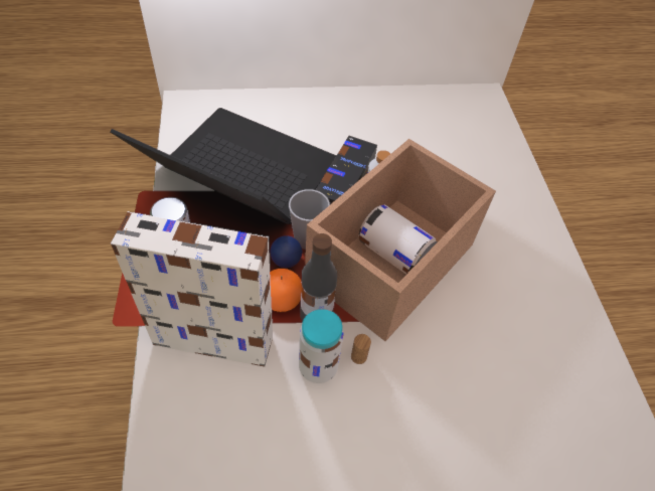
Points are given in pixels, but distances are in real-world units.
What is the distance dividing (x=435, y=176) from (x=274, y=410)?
532mm

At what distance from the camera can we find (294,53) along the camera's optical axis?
1.362m

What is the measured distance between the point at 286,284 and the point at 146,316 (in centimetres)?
24.2

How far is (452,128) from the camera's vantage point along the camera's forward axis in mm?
1386

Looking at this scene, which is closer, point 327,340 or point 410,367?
point 327,340

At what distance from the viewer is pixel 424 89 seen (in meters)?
1.471

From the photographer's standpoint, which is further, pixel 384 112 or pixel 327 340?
pixel 384 112

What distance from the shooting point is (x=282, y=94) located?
1427 millimetres

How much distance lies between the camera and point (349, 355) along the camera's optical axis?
3.315 ft

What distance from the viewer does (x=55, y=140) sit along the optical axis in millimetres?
2234

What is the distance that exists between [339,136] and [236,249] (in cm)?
65.9

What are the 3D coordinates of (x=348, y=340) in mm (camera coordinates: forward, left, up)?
(1028, -39, -173)

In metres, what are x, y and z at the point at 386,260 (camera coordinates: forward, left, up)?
(1.101, -0.116, -0.028)

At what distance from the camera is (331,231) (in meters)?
1.035

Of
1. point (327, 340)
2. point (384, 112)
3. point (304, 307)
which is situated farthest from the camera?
point (384, 112)

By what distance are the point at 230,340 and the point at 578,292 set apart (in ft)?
2.251

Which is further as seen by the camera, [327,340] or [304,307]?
[304,307]

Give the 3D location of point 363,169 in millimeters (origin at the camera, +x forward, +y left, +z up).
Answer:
(1191, -77, 161)

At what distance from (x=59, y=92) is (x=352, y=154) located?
1754mm

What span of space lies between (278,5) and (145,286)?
751 mm

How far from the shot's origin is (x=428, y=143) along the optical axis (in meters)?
1.349

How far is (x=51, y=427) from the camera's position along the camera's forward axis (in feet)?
5.188

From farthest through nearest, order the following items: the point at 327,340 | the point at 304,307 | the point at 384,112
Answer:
the point at 384,112
the point at 304,307
the point at 327,340
